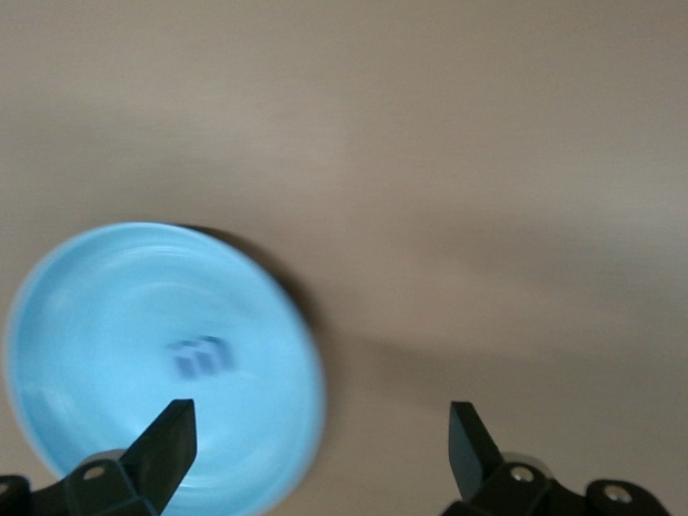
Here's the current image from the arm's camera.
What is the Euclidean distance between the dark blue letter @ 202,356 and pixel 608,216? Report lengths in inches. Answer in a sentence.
In the real scene, the dark blue letter @ 202,356 and pixel 608,216 are separated by 10.0 in, point to point.
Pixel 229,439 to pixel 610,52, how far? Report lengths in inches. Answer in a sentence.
distance from pixel 229,439 to pixel 610,52 is roughly 12.5 in
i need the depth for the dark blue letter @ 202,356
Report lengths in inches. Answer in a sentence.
The dark blue letter @ 202,356 has a depth from the camera of 10.7 in.
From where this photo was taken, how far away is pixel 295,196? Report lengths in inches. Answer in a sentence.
From the lens, pixel 295,196 is about 10.1 in away.
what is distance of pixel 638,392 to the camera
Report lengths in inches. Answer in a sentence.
Relative to the camera, pixel 638,392 sits at a depth of 9.8 in.
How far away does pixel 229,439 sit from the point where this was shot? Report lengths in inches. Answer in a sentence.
Looking through the camera, pixel 229,439 is about 11.1 in away.
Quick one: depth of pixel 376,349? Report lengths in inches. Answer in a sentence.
The scene depth at pixel 376,349 is 10.4 in.
